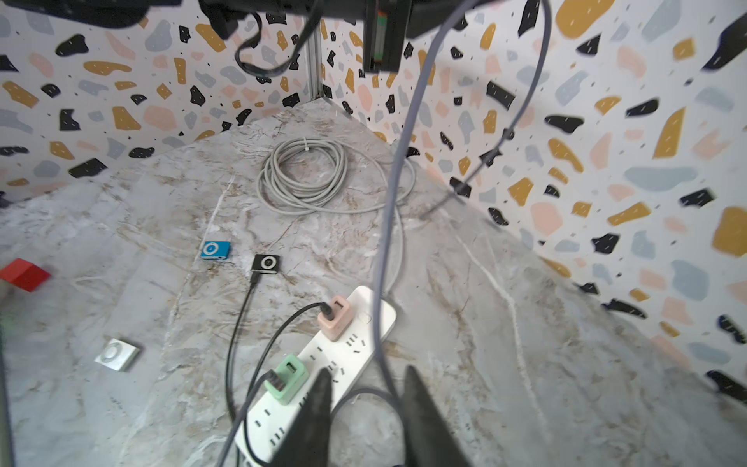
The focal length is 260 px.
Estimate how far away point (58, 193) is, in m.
0.489
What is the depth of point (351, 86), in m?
0.711
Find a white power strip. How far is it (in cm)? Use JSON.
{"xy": [351, 343], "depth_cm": 35.0}
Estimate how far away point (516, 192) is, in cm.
50.6
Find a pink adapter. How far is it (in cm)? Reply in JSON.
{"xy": [337, 317], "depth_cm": 32.1}
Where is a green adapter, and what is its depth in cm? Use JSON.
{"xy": [288, 378], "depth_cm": 28.0}
